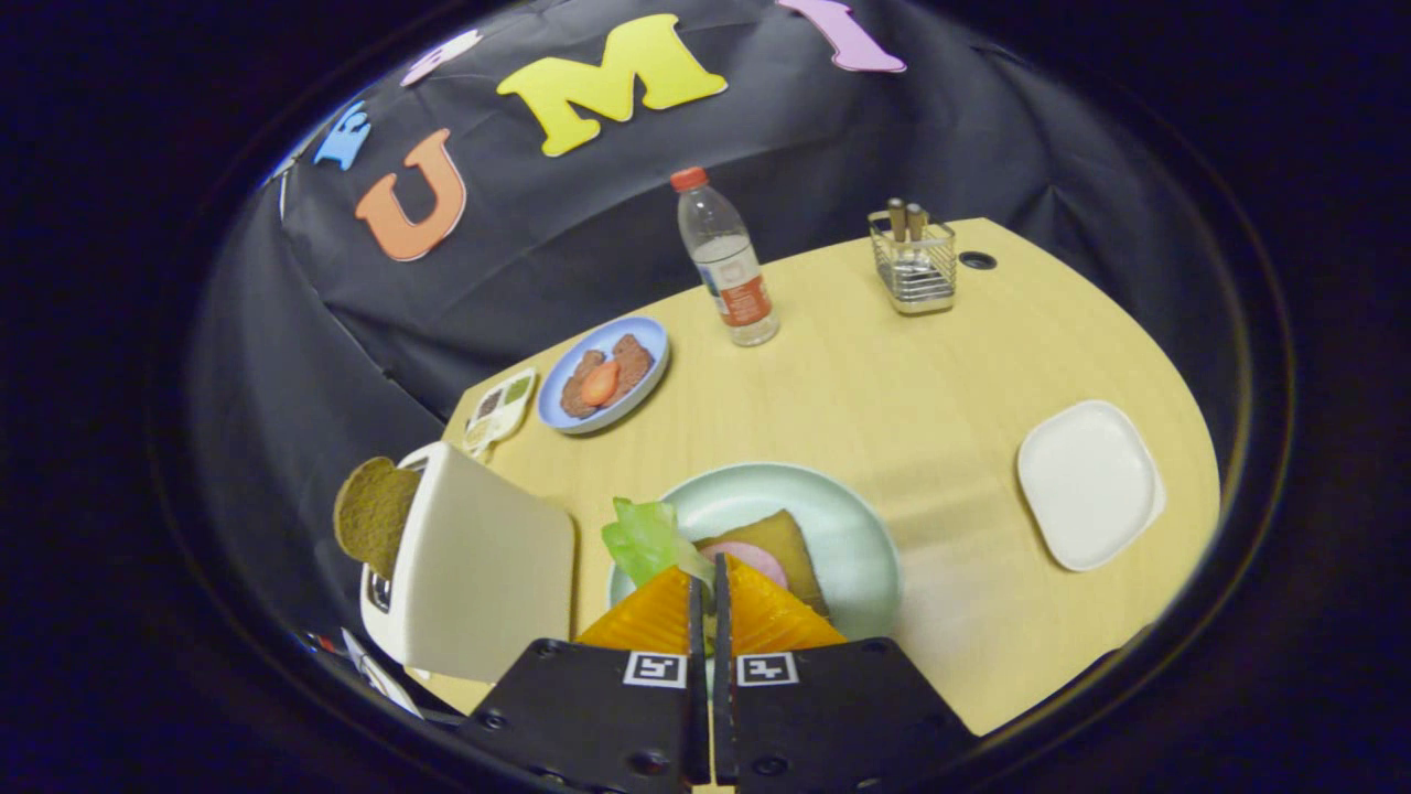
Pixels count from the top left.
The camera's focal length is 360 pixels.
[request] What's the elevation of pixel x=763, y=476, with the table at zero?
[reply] ~2 cm
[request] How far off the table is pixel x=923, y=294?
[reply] ~3 cm
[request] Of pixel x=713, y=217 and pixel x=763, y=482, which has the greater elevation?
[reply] Pixel x=713, y=217
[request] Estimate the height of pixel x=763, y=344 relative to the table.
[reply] ~0 cm
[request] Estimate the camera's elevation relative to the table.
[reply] ~26 cm
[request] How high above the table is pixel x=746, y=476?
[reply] ~2 cm
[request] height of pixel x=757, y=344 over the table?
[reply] ~0 cm
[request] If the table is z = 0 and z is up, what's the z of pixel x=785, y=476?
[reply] ~2 cm
